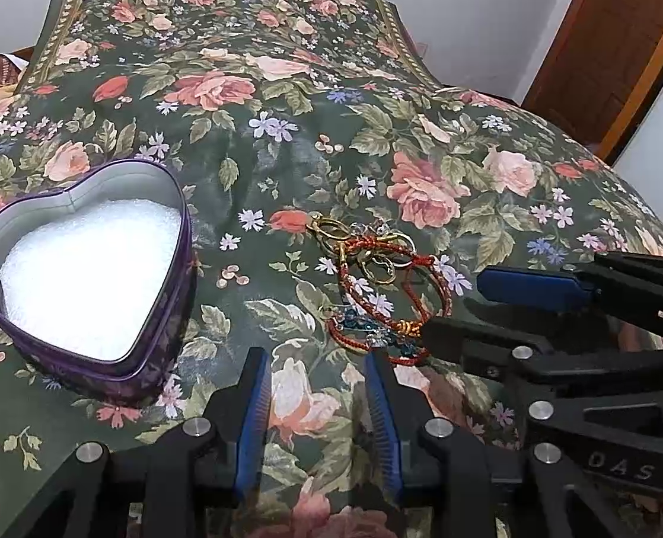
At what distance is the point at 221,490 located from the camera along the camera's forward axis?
0.063m

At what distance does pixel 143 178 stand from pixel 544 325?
0.212 meters

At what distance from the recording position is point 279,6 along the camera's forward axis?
56.0 centimetres

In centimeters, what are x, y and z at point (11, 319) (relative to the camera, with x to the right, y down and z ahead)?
(-11.8, 1.9, 9.5)

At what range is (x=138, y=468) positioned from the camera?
6.4 cm

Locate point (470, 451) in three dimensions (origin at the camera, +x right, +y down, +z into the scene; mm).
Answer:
(31, 40, 69)

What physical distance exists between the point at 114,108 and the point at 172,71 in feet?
0.176

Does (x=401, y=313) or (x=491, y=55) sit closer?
(x=401, y=313)

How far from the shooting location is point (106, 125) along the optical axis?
0.190 metres

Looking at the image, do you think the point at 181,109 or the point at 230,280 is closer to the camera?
the point at 230,280

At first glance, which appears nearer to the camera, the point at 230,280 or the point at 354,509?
the point at 354,509

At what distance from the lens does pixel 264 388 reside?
0.109 m

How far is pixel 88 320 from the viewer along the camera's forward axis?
104 millimetres

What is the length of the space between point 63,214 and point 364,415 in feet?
0.523

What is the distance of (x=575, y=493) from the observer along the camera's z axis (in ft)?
0.166

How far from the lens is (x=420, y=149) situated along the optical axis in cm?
24.1

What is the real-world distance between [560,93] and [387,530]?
7.600 ft

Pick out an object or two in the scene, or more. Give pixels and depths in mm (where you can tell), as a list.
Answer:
- wooden door (625, 5)
- open purple heart-shaped tin (86, 271): 121 mm
